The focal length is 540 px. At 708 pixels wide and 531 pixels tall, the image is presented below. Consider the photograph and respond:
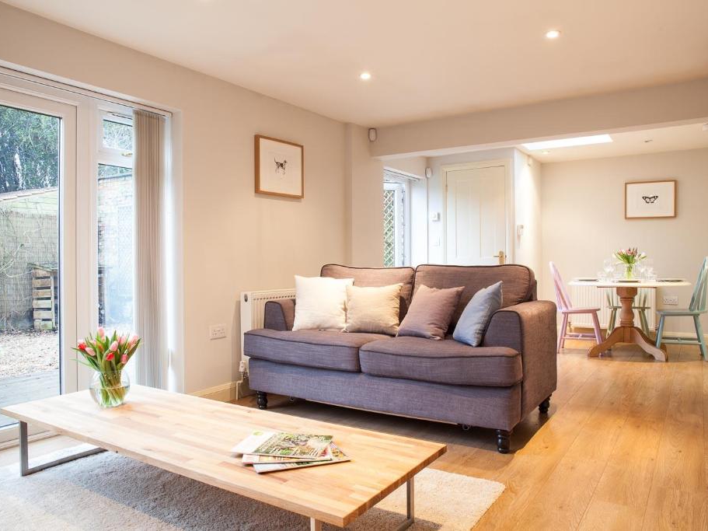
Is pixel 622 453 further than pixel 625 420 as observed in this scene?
No

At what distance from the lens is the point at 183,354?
3.65m

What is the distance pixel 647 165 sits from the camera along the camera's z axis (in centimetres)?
685

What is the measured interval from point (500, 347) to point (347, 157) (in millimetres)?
2917

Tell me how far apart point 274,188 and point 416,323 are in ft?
5.71

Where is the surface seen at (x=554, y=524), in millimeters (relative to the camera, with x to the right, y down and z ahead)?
(754, 974, 2042)

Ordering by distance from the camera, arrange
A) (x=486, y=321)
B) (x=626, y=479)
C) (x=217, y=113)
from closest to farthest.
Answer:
(x=626, y=479) → (x=486, y=321) → (x=217, y=113)

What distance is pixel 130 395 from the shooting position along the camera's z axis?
8.49ft

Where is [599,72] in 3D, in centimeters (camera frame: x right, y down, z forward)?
(174, -136, 385)

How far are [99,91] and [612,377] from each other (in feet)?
14.6

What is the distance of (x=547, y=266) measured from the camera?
7.51 metres

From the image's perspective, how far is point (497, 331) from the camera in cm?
294

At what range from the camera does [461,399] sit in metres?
2.86

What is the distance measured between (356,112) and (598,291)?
4.25 m

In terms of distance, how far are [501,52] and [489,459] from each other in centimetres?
247

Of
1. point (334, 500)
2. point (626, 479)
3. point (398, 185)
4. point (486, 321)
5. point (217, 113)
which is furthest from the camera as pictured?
point (398, 185)

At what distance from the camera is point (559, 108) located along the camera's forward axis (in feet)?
14.8

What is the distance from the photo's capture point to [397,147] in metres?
5.33

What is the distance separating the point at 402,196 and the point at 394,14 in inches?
160

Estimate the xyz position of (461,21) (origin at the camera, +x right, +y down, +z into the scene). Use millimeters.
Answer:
(598, -1362, 3015)

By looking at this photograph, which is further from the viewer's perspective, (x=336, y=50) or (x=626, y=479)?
(x=336, y=50)

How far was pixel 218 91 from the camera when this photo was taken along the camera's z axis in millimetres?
3937

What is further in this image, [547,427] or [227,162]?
[227,162]
